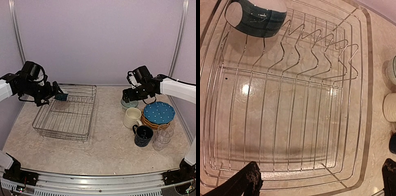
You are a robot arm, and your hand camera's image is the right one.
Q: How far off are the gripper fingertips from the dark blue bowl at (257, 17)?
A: 20.8cm
